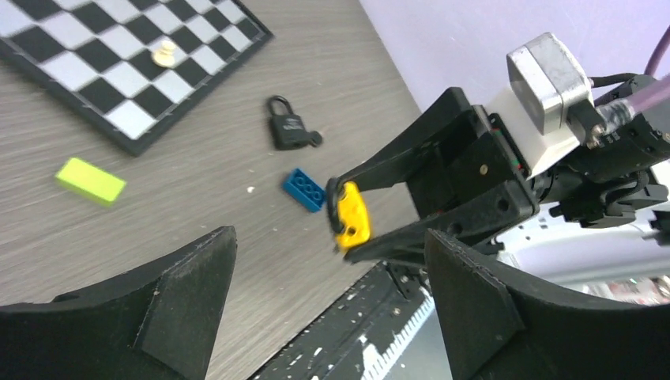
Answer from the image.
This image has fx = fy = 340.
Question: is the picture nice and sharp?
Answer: not really, it looks a bit soft and blurry.

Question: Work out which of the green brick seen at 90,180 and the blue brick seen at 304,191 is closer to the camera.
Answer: That's the green brick.

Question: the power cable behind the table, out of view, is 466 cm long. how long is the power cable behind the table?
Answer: 466 cm

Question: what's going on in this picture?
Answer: a black robot gripper reaches over a wooden-looking table that has a checkered board and a few small objects on it.

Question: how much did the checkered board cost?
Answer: can't tell from a photo

